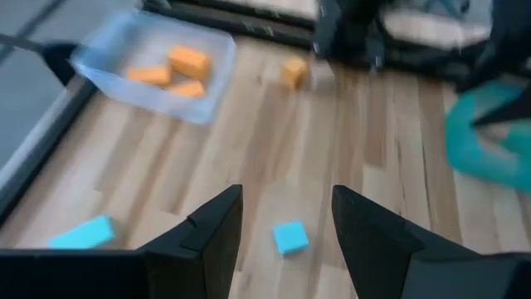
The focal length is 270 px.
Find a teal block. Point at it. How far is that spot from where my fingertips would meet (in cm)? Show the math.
Where the fingertips would meet: pixel (292, 199), depth ≈ 11.0 cm
Teal block: pixel (290, 237), depth ≈ 29.8 cm
Forward = object depth − fingertip depth = 29.8 − 11.0 = 18.8 cm
Right of the fingertips ≈ 1.6 cm
Down from the fingertips ≈ 7.6 cm
Distance = √(forward² + right² + down²) = √(18.8² + 1.6² + 7.6²) = 20.3 cm
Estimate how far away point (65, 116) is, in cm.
36.9
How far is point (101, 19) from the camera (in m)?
1.74
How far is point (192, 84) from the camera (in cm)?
40.3
